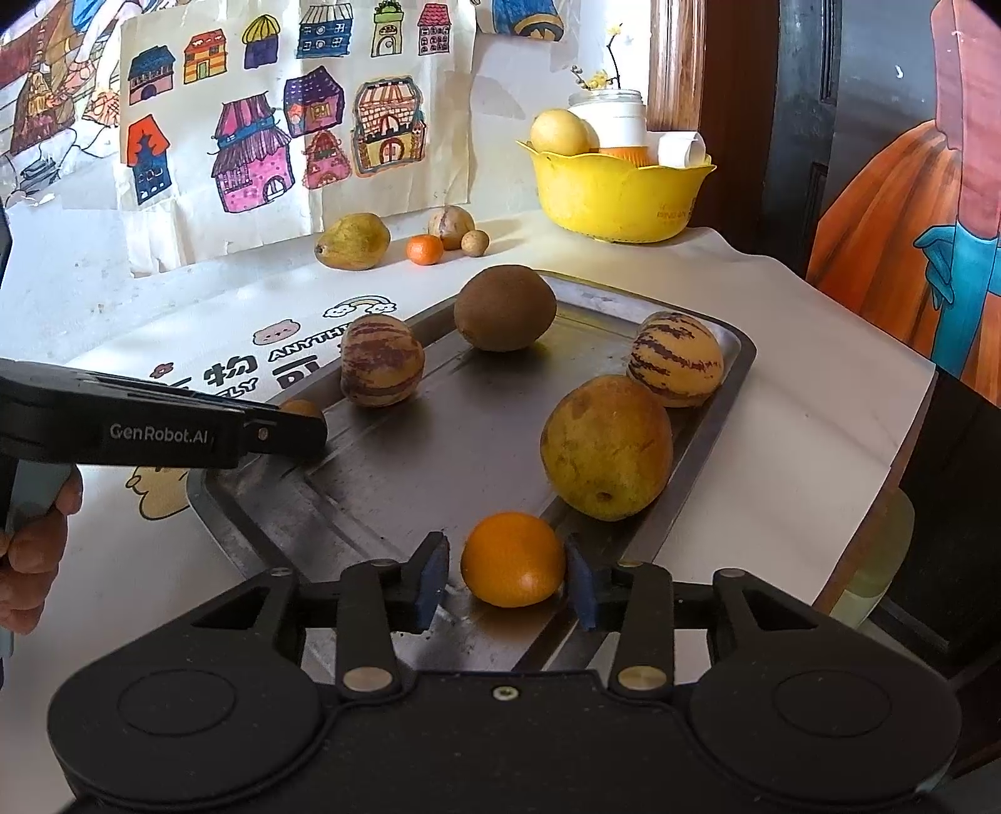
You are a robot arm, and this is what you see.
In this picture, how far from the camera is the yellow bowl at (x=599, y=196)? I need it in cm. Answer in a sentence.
The yellow bowl at (x=599, y=196) lies at roughly 40.6 cm from the camera.
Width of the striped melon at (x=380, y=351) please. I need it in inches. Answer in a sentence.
The estimated width of the striped melon at (x=380, y=351) is 1.7 in.
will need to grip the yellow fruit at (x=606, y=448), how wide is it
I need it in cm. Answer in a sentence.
A gripper closing on the yellow fruit at (x=606, y=448) needs an opening of about 5.2 cm.
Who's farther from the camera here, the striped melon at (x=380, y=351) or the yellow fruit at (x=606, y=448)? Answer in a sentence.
Between the striped melon at (x=380, y=351) and the yellow fruit at (x=606, y=448), the greater distance from the camera belongs to the striped melon.
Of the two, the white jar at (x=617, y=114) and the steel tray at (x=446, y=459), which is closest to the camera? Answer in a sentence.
Of the white jar at (x=617, y=114) and the steel tray at (x=446, y=459), the lower depth value goes to the steel tray.
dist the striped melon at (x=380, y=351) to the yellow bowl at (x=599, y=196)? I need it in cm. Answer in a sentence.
The striped melon at (x=380, y=351) and the yellow bowl at (x=599, y=196) are 30.2 cm apart.
